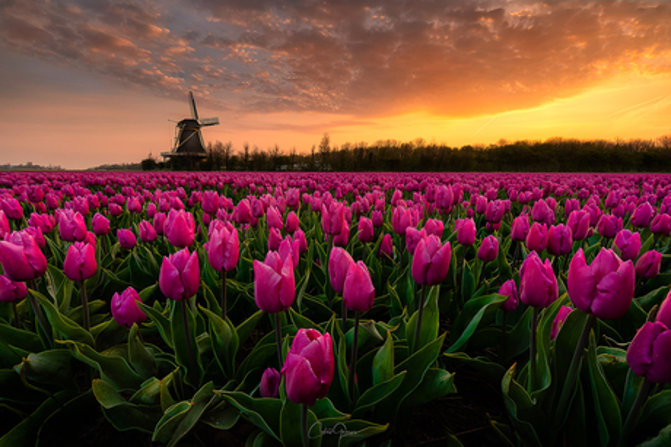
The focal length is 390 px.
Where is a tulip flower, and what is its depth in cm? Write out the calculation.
Position in the image: (308, 367)
Edge pixels: (304, 403), (314, 330)
Size in the image = sqrt((314 - 304)^2 + (403 - 330)^2) = 74 px
Physical size: about 6.1 cm
Depth = focal length * physical size / size in the image = 390 * 6.1 / 74 = 32.1 cm
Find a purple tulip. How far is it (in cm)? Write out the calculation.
Position in the image: (601, 285)
Edge pixels: (571, 262), (629, 306)
Size in the image = sqrt((629 - 571)^2 + (306 - 262)^2) = 73 px
Physical size: about 6.8 cm
Depth = focal length * physical size / size in the image = 390 * 6.8 / 73 = 36.3 cm
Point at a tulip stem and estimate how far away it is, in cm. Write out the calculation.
Position in the image: (573, 373)
Edge pixels: (557, 430), (591, 314)
Size in the image = sqrt((591 - 557)^2 + (430 - 314)^2) = 121 px
Physical size: about 12.4 cm
Depth = focal length * physical size / size in the image = 390 * 12.4 / 121 = 40.0 cm
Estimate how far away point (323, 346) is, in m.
0.33
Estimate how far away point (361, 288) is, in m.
0.42
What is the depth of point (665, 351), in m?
0.32
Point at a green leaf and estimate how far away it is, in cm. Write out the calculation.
Position in the image: (257, 411)
Edge pixels: (215, 390), (279, 424)
Size in the image = sqrt((279 - 215)^2 + (424 - 390)^2) = 72 px
Physical size: about 7.4 cm
Depth = focal length * physical size / size in the image = 390 * 7.4 / 72 = 40.1 cm
